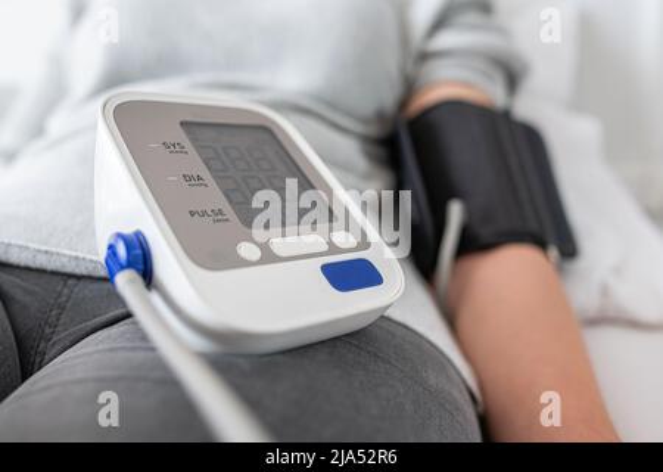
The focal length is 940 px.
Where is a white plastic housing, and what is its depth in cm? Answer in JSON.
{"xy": [233, 291], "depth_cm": 39.2}
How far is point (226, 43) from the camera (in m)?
0.665
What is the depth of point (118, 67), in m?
0.646
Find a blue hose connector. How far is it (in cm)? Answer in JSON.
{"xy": [128, 255], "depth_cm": 39.2}
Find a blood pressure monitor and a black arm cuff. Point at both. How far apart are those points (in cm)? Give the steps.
Blood pressure monitor: pixel (221, 235), depth ≈ 41.6 cm
Black arm cuff: pixel (479, 182), depth ≈ 64.6 cm
Difference in the image plane ≈ 15.4 cm
Depth difference = 64.6 - 41.6 = 23.0 cm
Total distance = √(difference in the image plane² + depth difference²) = √(15.4² + 23.0²) = 27.7 cm
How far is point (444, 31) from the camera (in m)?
0.786
